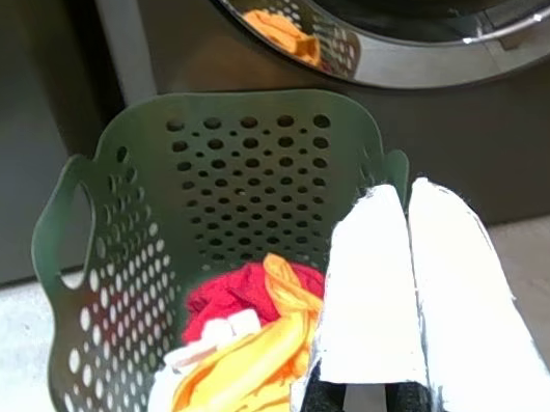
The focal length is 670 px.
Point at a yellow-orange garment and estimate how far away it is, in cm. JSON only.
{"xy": [299, 44], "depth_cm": 67.5}
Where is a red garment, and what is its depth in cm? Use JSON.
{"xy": [235, 293], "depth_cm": 79.9}
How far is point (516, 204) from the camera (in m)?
0.984
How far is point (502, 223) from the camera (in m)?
1.021
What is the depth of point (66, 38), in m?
0.679
